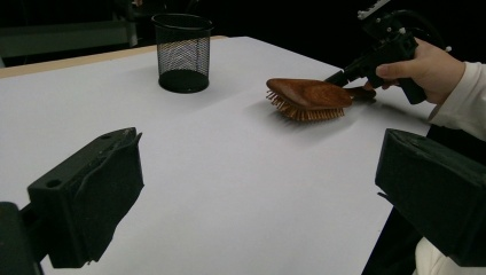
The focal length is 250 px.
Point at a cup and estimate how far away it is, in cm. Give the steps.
Location: (182, 52)
Edge pixels: (157, 53), (209, 53)
Size in pixels = 209 - 157 = 52 px
Real size ≈ 7.6 cm
Depth = focal length · real size / size in pixels = 250 · 7.6 / 52 = 36.5 cm
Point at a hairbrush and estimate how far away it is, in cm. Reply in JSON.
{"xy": [310, 94], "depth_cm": 33.6}
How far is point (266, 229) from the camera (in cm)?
21.2
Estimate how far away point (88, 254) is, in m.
0.065
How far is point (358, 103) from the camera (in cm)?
44.1
